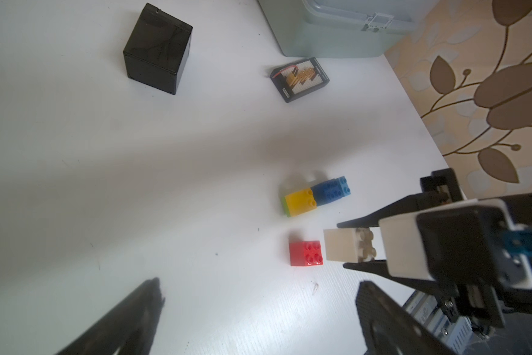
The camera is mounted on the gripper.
The Euclidean distance from the gripper fingertips to the white brick seen at (341, 250) is 14.9 centimetres.
